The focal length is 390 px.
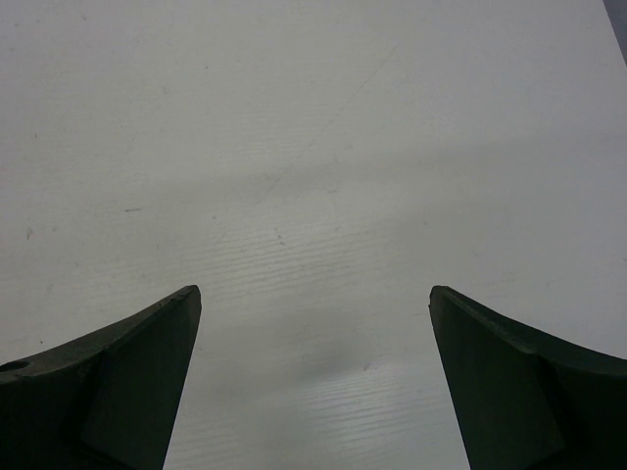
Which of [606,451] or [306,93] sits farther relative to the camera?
[306,93]

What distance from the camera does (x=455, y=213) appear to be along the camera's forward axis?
0.266 meters

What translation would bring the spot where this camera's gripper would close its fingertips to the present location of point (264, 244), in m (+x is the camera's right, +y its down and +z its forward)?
(-0.036, -0.016, 0.099)

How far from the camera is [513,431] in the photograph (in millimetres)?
88

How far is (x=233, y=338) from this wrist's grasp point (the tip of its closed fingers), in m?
0.109

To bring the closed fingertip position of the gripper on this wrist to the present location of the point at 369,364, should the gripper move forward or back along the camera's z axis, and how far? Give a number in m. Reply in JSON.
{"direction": "forward", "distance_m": 0.090}

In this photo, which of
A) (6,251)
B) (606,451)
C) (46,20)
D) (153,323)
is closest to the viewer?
(606,451)

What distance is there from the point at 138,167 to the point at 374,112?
6.52 inches

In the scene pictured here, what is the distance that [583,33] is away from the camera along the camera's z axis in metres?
0.309

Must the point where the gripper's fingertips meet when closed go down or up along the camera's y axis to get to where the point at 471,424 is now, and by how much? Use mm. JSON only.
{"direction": "down", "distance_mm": 36}

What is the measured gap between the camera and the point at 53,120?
0.249 meters

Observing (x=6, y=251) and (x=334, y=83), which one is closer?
(x=6, y=251)

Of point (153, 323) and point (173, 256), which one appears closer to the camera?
point (153, 323)

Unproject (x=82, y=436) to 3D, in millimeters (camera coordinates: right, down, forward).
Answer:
(-47, 39, 75)

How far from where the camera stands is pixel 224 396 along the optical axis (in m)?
0.228

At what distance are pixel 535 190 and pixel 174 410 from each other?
0.268 meters

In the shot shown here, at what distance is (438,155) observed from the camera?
10.79 inches

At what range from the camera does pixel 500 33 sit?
11.83 inches

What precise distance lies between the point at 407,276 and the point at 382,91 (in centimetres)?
13.5

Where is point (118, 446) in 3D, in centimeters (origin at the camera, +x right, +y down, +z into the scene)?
(-4.7, 4.8, 8.8)

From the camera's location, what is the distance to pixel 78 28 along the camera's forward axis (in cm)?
26.5

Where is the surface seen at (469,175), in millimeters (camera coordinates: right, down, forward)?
(105, -46, 273)

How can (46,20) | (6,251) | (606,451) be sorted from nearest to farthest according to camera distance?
(606,451)
(6,251)
(46,20)

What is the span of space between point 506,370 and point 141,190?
0.233 meters

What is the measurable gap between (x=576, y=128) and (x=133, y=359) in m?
0.330

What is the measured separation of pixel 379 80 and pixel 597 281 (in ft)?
0.686

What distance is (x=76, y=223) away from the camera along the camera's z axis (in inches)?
9.38
